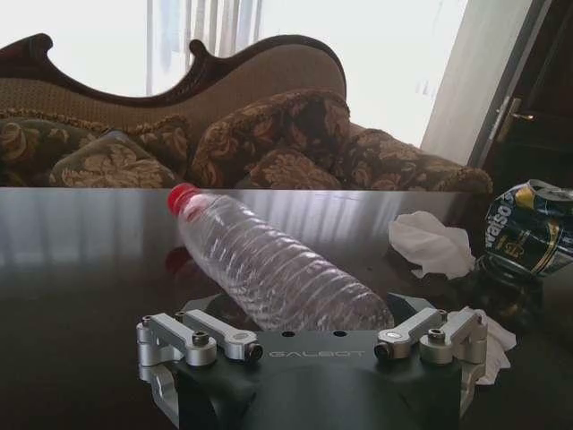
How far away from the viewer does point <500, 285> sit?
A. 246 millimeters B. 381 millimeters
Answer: B
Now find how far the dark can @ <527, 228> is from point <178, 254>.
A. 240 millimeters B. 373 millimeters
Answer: B
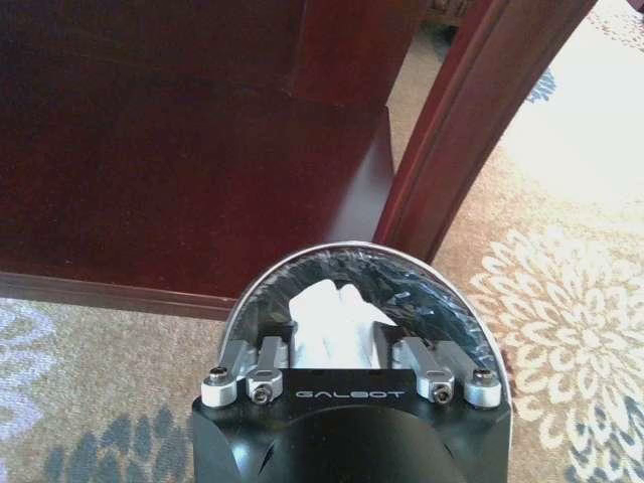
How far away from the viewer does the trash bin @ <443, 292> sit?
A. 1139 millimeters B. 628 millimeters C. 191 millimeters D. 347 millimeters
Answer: D
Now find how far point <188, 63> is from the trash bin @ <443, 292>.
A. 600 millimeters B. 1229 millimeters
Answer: A
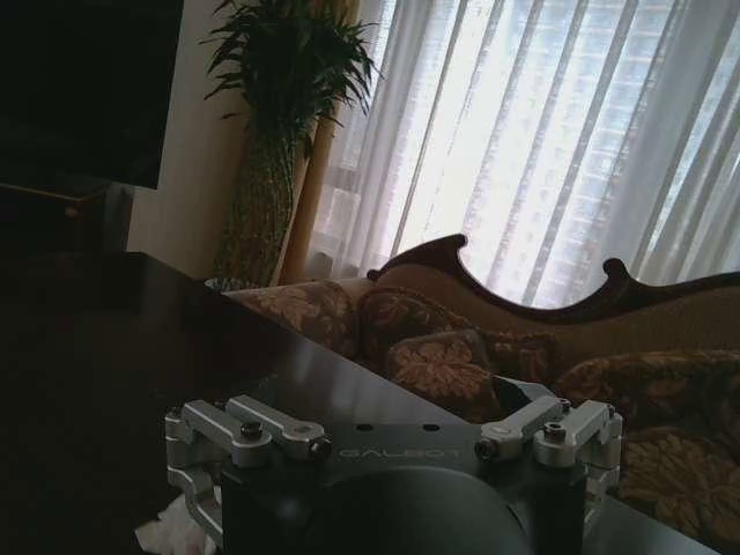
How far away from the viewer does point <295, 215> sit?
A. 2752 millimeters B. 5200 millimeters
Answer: A
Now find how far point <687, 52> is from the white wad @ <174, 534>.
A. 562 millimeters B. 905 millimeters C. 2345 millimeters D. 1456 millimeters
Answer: C
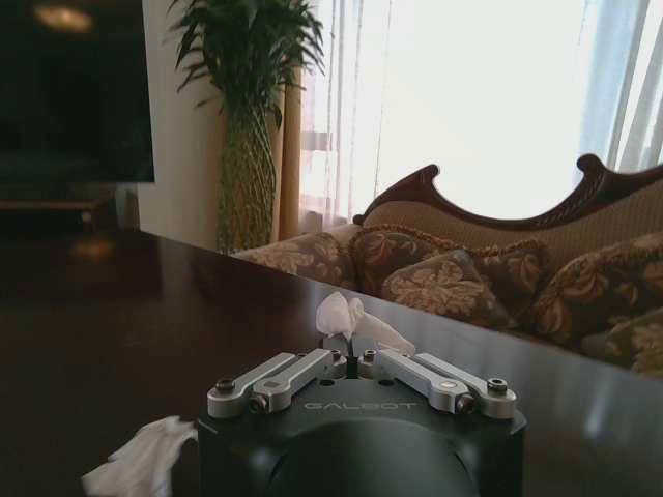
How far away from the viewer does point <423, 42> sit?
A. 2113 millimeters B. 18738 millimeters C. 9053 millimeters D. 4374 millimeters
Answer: A
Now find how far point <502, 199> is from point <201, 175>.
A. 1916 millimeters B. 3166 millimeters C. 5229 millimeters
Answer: A
